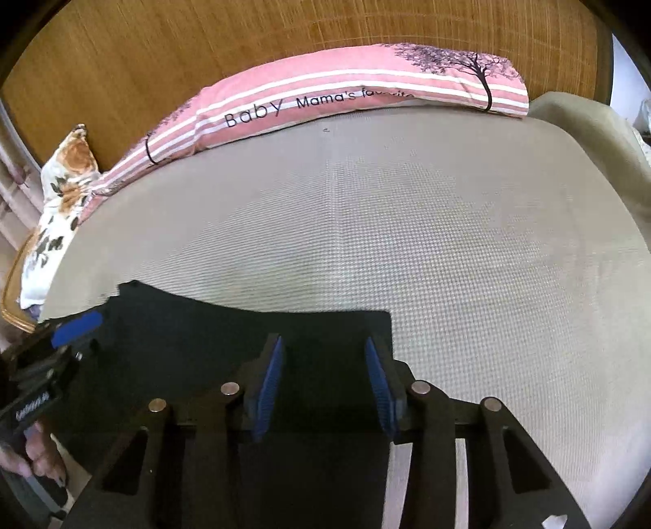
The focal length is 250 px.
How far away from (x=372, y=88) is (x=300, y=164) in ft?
0.506

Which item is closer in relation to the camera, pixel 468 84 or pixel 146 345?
pixel 146 345

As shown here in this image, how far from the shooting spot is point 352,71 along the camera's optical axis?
255mm

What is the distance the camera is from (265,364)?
9.5 cm

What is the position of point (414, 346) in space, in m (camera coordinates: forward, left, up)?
(0.144, -0.056, -0.044)

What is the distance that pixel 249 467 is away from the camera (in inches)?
4.50

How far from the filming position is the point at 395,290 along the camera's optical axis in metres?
0.166

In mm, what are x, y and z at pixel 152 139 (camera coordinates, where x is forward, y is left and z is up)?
(336, 322, 257)

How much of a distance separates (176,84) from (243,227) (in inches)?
19.81

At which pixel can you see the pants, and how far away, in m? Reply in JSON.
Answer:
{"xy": [204, 326], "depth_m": 0.172}

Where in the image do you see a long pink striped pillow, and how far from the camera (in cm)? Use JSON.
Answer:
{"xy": [345, 97], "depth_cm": 27.8}

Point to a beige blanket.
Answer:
(590,121)

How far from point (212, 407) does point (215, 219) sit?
227 millimetres

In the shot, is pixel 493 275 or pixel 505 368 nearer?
pixel 505 368

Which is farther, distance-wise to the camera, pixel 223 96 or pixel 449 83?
pixel 223 96

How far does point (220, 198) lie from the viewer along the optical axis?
270mm

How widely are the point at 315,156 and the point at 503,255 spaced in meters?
0.225

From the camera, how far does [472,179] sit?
20.5 centimetres

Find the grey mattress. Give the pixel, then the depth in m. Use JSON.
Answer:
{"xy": [446, 245], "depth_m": 0.175}

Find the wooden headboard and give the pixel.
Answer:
(204,49)

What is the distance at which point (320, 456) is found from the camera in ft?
0.375

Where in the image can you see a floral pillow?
(64, 183)

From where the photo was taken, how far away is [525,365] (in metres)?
0.116
